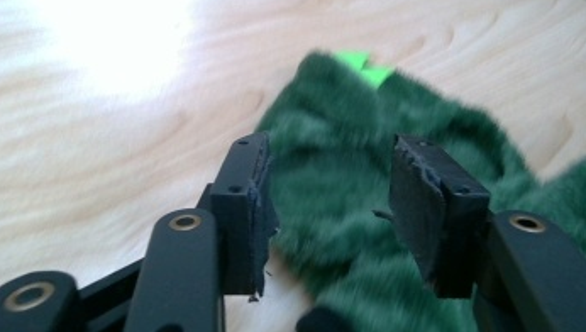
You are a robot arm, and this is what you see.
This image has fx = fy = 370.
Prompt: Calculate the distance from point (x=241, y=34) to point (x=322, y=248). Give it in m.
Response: 0.138 m.

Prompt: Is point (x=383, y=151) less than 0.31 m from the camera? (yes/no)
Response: Yes.

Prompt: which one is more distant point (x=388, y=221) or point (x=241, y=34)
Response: Point (x=241, y=34).

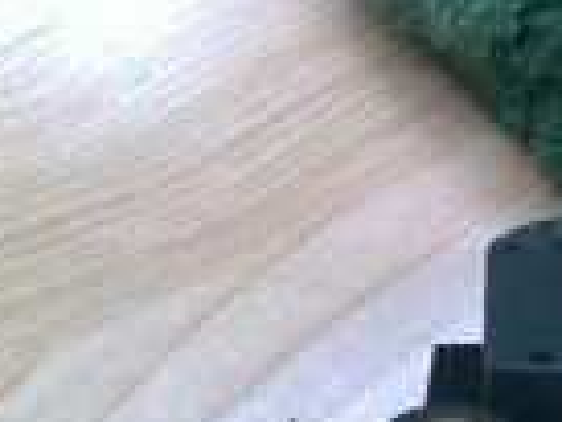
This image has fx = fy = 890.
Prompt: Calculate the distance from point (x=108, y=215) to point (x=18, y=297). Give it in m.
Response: 0.015 m.

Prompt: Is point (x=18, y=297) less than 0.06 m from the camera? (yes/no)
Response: No.

